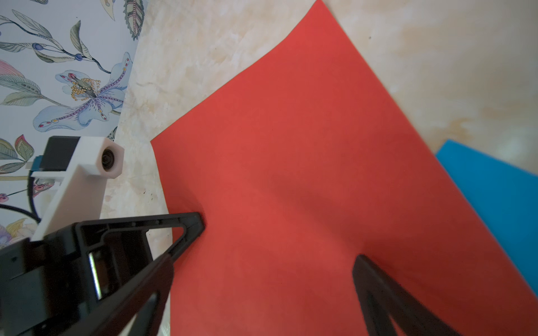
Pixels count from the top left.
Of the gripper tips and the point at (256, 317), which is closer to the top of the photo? the gripper tips
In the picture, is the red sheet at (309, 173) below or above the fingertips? above
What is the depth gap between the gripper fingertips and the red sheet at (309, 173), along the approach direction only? 3.7 centimetres
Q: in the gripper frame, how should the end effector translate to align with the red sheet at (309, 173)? right 2.7 centimetres, up 3.2 centimetres
